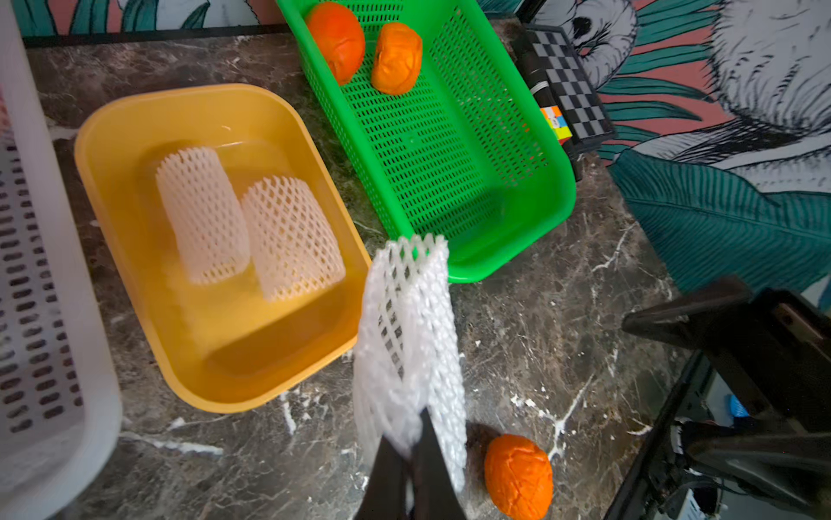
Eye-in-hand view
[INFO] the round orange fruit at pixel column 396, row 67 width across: 6.0 centimetres
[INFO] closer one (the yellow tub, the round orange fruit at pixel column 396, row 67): the yellow tub
